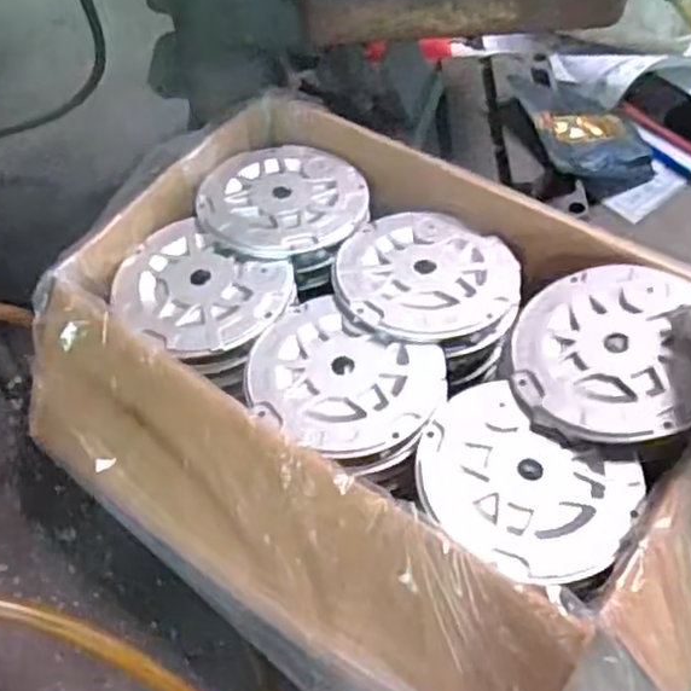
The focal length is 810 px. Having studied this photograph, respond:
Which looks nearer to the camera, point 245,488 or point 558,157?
point 245,488

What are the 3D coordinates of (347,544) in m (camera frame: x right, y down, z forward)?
(0.001, 0.120, 0.495)

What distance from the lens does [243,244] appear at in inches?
24.44

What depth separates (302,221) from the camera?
63.5 cm

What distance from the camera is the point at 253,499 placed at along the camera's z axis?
20.61 inches

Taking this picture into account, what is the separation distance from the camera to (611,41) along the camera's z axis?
1060mm

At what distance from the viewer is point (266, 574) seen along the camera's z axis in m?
0.53

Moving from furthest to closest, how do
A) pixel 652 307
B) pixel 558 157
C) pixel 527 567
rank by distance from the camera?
pixel 558 157, pixel 652 307, pixel 527 567

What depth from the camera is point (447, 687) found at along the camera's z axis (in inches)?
18.97

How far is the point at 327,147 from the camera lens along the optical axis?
69.3 cm

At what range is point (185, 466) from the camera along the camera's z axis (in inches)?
21.51

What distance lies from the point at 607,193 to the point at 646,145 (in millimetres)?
85

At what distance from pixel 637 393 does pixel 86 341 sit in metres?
0.37

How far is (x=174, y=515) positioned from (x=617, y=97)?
727 mm

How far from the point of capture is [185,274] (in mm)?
626

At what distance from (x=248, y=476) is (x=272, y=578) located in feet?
0.22

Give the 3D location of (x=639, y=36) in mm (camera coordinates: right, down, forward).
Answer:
(381, -400, 1058)

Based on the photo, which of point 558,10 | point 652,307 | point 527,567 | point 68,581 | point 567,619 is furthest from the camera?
point 68,581

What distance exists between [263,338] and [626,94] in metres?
0.62

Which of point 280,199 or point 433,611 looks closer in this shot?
point 433,611

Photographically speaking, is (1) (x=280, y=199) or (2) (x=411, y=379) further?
(1) (x=280, y=199)

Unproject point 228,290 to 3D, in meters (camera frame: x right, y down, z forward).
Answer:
(-0.087, -0.041, 0.609)

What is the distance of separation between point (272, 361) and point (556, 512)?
218mm
